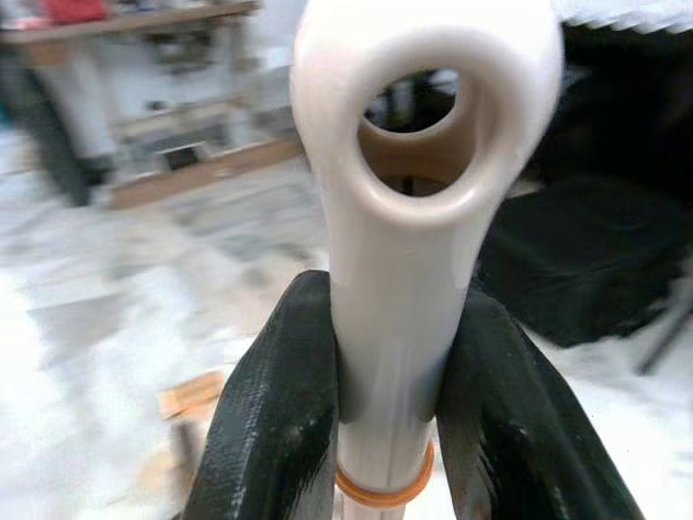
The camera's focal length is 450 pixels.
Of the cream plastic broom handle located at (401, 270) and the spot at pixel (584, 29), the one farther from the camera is the spot at pixel (584, 29).
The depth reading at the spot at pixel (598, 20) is 1108 mm.
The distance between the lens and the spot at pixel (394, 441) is 87 mm.
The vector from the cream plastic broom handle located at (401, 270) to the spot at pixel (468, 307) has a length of 22 mm.
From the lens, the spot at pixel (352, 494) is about 97 mm away.
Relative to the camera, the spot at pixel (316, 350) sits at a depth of 68 mm.
